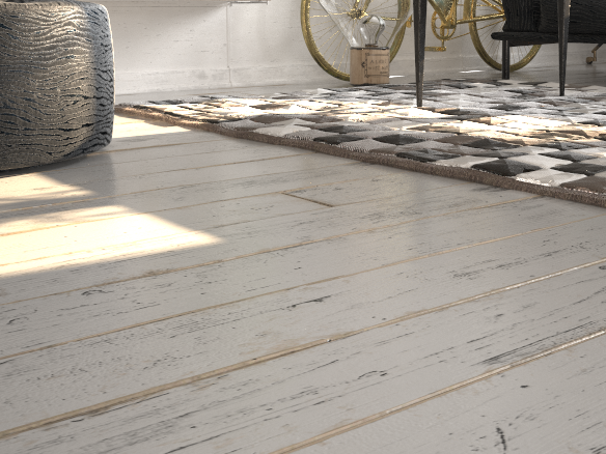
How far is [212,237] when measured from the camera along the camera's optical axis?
1.32 meters

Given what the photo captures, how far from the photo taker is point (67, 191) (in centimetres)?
166

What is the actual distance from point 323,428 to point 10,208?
0.95 meters

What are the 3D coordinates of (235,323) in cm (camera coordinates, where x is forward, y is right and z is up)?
(97, -7, -10)

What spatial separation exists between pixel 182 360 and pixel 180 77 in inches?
115

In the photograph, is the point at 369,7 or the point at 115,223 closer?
the point at 115,223

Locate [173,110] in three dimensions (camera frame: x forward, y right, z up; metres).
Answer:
(2.75, -0.39, 0.35)

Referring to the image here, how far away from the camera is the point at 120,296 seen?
42.1 inches

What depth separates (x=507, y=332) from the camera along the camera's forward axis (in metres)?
0.93

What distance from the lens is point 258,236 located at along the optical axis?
1.32 metres

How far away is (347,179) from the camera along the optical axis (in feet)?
5.72

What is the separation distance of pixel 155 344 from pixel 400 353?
9.3 inches

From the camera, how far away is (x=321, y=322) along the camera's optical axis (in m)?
0.97

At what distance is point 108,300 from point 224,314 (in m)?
0.15

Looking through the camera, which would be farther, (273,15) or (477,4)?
(477,4)

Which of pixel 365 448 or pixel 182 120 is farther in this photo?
pixel 182 120

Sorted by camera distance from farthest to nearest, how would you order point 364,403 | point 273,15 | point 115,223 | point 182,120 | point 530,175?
point 273,15 → point 182,120 → point 530,175 → point 115,223 → point 364,403

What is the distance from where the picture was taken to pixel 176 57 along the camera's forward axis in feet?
12.0

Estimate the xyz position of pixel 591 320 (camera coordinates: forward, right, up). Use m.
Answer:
(0.96, 0.30, -0.10)

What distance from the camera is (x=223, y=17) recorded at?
3.76 metres

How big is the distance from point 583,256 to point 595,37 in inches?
107

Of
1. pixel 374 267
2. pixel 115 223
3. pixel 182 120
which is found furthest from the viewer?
pixel 182 120

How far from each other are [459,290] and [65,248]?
0.55m
